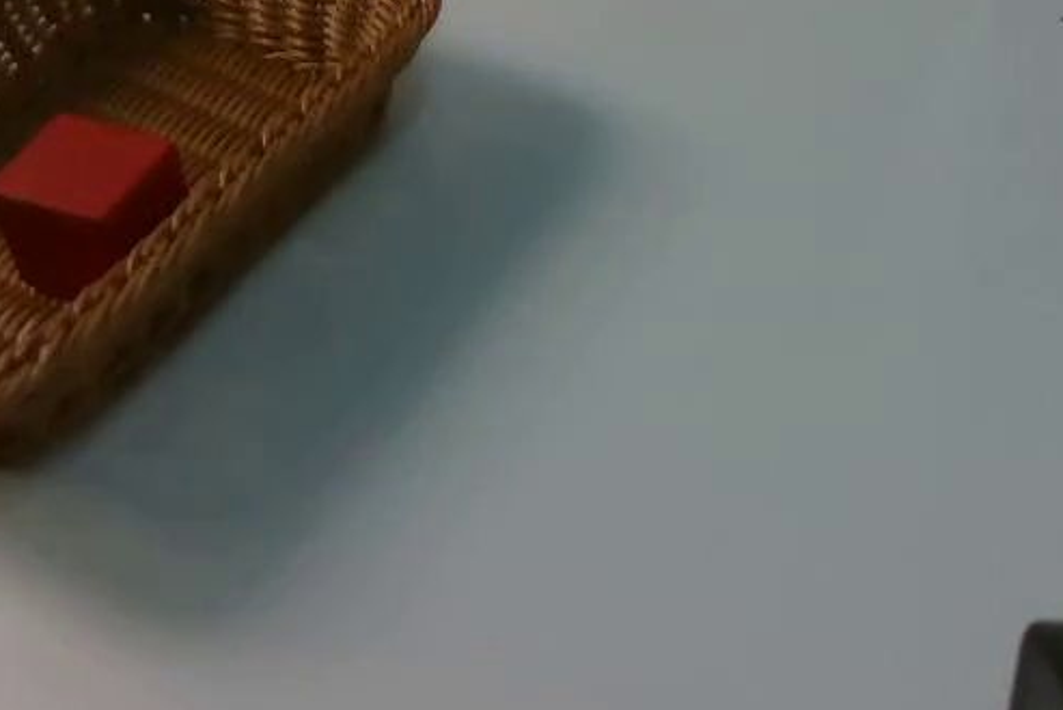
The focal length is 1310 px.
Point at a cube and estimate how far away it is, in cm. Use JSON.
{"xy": [83, 197], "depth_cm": 49.3}
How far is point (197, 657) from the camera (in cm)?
43.1
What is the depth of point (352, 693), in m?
0.423
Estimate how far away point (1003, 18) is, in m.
0.676
